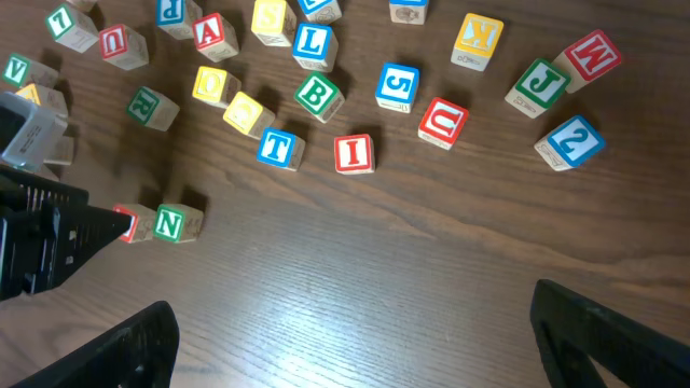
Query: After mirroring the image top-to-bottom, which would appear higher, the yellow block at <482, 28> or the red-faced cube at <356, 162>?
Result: The red-faced cube
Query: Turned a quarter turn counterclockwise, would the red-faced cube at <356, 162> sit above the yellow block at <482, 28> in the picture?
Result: No
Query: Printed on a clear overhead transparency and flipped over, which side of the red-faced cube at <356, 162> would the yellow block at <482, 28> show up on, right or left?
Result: Left
